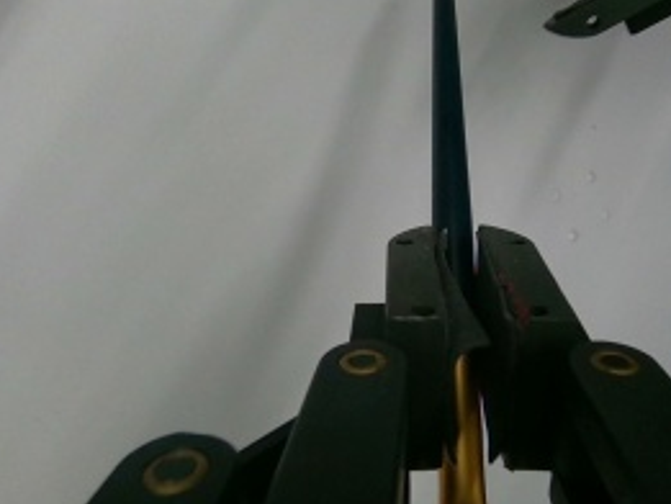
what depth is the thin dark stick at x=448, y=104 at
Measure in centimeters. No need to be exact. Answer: 11 centimeters.
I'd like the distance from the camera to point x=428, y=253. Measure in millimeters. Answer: 94 millimeters.
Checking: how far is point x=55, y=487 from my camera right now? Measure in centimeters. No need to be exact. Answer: 18 centimeters.
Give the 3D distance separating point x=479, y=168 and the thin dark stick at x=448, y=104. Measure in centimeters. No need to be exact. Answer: 9 centimeters.
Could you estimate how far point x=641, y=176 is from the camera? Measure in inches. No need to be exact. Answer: 8 inches.
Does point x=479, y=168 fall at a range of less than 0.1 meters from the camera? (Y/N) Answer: N.
